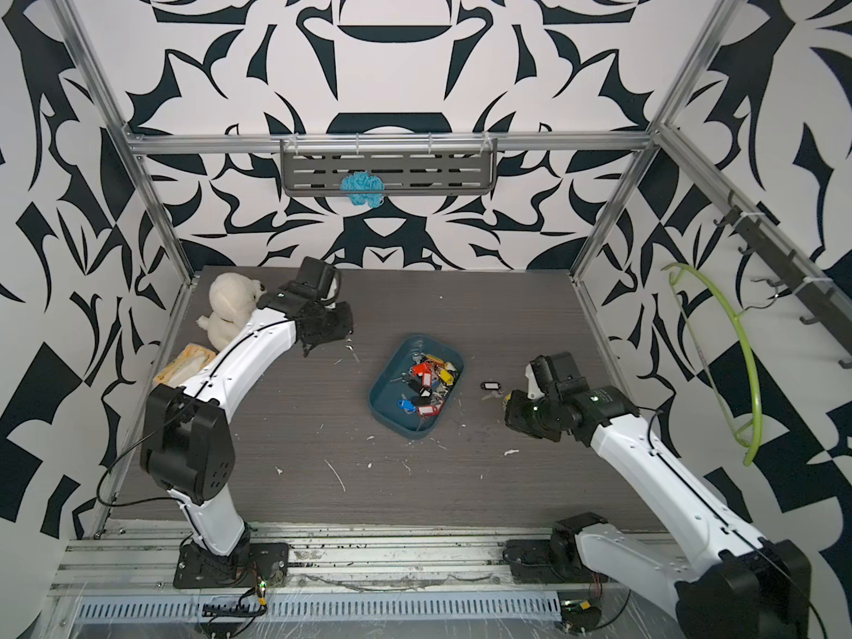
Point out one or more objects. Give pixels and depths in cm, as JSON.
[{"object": "black tag key", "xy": [494, 389], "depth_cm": 98.5}, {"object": "teal scrunchie", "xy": [362, 188], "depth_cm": 92.3}, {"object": "white cable duct", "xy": [180, 608], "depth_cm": 71.4}, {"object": "green hoop", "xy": [752, 454], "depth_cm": 65.7}]
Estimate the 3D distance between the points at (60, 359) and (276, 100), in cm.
66.7
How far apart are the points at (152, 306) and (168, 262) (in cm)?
14.6
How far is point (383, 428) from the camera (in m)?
0.915
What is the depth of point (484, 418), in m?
0.942
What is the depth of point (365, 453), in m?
0.892
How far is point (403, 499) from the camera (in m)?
0.835
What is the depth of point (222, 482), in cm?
50.8
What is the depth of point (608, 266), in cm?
113.5
